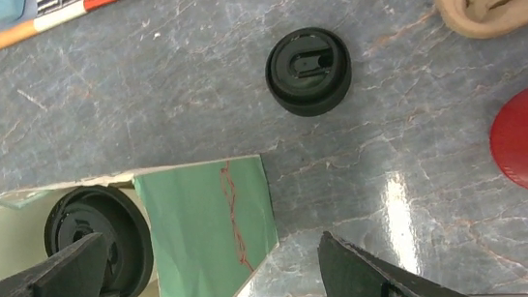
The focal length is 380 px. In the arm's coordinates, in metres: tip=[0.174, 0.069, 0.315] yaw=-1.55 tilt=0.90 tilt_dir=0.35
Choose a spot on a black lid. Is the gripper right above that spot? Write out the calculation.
Black lid: at (309, 65)
Where the gripper would land: (315, 195)
Gap right in the picture: about 0.000 m
Gap up in the picture: about 0.137 m
Picture right, in the arm's axes = (cos(yaw), sin(yaw)) = (cos(-1.55), sin(-1.55)) = (0.021, -1.000)
Picture up, in the arm's axes = (-sin(yaw), cos(yaw)) = (1.000, 0.021)
Move = gap right * picture right + gap up * picture up = 0.000 * (0.021, -1.000) + 0.137 * (1.000, 0.021) = (0.137, 0.003) m
Target = tip + move = (0.174, 0.069) + (0.137, 0.003) = (0.311, 0.072) m
Length of the move = sqrt(0.137^2 + 0.003^2) = 0.137 m
Lined up (within 0.02 m)? 0.137 >= 0.02, so no
